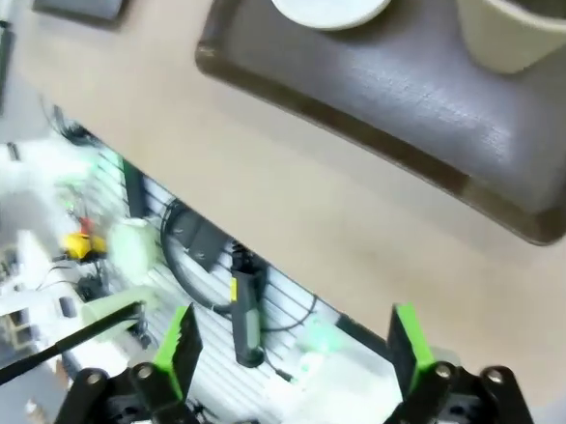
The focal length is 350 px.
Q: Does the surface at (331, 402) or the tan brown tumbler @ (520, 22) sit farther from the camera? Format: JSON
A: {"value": "surface at (331, 402)"}
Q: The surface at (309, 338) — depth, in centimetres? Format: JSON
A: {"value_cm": 53.9}
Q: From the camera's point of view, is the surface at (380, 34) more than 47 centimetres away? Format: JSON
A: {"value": false}
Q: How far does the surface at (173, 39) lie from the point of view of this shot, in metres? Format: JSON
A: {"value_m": 0.381}
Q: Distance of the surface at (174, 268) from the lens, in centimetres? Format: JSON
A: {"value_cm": 66.0}
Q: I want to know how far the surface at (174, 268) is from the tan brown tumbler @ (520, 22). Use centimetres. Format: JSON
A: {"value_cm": 66.2}
